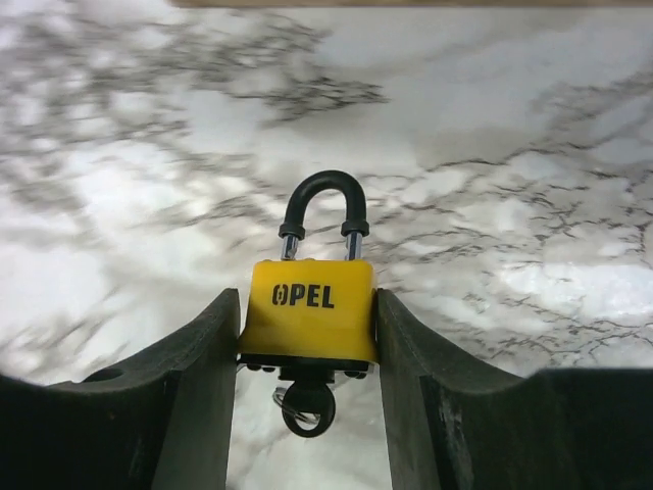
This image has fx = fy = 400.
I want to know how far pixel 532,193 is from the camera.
The camera sees pixel 532,193 at a depth of 19.2 cm.
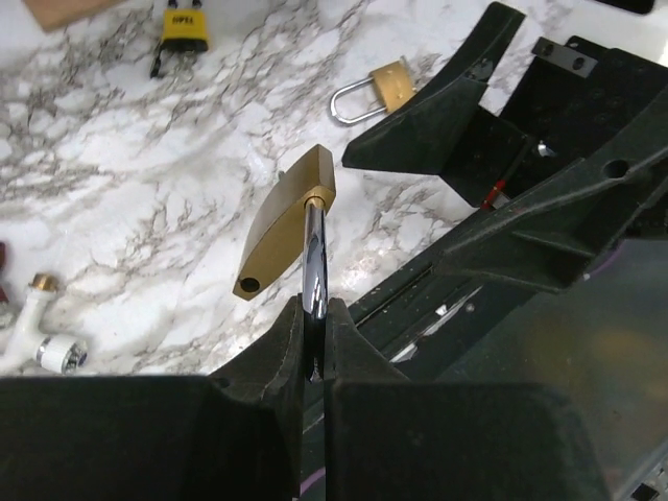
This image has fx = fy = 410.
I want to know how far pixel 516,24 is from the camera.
The camera sees pixel 516,24 at a depth of 21.7 cm.
